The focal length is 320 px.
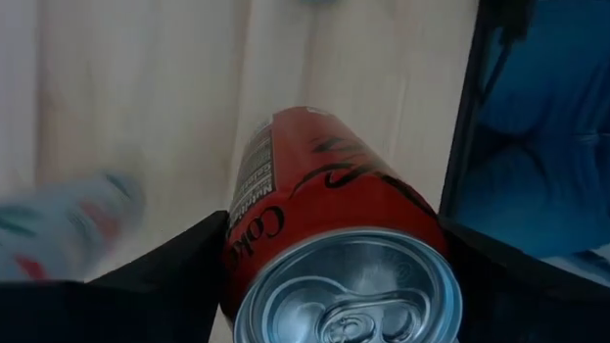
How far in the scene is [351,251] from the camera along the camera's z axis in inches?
2.83

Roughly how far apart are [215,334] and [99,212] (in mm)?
140

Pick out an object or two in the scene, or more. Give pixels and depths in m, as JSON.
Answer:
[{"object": "red cola can", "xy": [332, 221], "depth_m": 0.071}]

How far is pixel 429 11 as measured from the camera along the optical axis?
275mm

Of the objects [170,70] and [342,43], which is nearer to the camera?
[170,70]

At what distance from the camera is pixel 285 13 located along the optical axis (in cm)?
25.0

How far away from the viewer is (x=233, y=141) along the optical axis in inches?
10.00

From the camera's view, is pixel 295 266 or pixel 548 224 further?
pixel 548 224

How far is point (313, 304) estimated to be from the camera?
7.6 centimetres

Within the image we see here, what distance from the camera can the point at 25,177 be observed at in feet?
0.740

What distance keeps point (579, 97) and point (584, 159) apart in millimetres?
108

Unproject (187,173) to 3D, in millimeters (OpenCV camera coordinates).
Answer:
(-92, 2, 249)

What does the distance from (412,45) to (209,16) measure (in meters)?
0.170

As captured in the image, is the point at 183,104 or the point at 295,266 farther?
the point at 183,104

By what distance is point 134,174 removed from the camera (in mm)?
241

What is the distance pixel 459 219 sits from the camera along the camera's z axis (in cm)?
31.1

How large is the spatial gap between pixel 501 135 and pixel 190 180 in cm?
51.7

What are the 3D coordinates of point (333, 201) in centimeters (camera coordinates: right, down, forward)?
(0.7, 0.7, 7.4)
